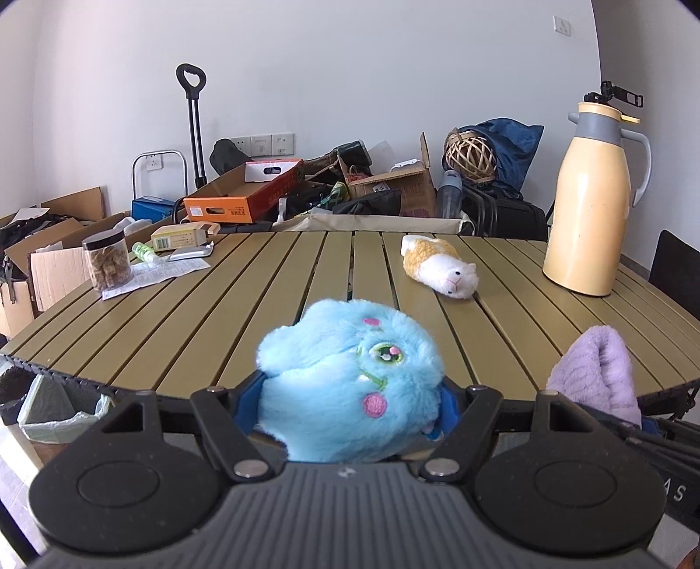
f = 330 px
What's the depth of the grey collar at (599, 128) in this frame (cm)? From the viewpoint of this photo, the grey collar at (599, 128) is 34.5 centimeters away.
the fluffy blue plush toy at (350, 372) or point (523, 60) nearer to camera Between the fluffy blue plush toy at (350, 372) and point (523, 60), the one closer to the camera is the fluffy blue plush toy at (350, 372).
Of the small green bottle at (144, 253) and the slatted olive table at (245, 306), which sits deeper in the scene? From the camera's viewpoint, the farther of the small green bottle at (144, 253) and the slatted olive table at (245, 306) is the small green bottle.
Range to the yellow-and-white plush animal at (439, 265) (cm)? The distance between the lens and the yellow-and-white plush animal at (439, 265) is 43.0 centimeters.
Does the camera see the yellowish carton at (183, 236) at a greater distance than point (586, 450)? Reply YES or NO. YES
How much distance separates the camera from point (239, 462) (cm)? The camera is separated from point (239, 462) by 6.1 centimeters.
